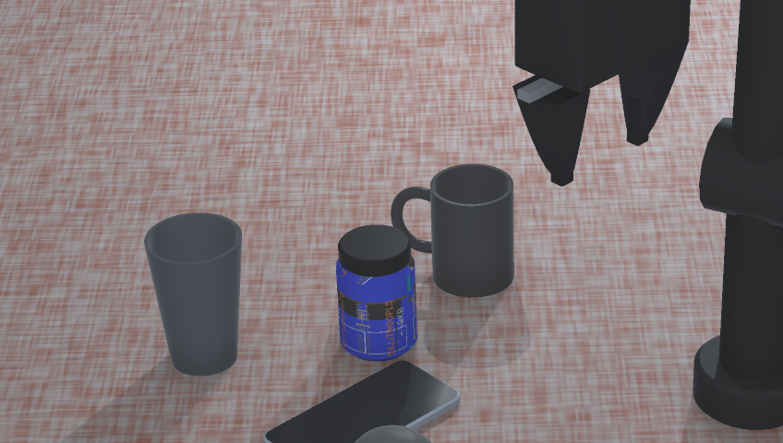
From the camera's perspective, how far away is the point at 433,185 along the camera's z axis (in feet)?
5.981

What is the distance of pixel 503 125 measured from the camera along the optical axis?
208.2 centimetres

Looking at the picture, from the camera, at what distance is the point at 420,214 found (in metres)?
1.952

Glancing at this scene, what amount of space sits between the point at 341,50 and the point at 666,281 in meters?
0.512

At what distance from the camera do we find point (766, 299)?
163.1cm

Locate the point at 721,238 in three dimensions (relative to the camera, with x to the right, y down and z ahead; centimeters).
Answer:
(27.7, 1.4, 190.2)

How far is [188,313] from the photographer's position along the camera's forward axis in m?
1.719

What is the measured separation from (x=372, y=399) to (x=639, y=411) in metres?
0.201

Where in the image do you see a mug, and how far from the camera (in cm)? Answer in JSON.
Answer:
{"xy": [466, 229], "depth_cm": 180.5}

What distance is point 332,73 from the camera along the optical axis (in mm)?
2181

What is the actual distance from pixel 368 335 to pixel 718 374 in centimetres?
27.0

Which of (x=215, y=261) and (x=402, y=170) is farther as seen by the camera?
(x=402, y=170)

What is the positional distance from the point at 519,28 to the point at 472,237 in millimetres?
576

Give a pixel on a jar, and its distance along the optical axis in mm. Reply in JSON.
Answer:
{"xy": [376, 293], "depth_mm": 1725}

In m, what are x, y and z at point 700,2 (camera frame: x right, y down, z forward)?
(0.312, -0.221, 2.286)

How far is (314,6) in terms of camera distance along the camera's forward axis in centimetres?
230.7

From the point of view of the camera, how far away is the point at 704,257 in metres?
1.877

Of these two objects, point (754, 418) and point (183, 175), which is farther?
point (183, 175)

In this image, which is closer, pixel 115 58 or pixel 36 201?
pixel 36 201
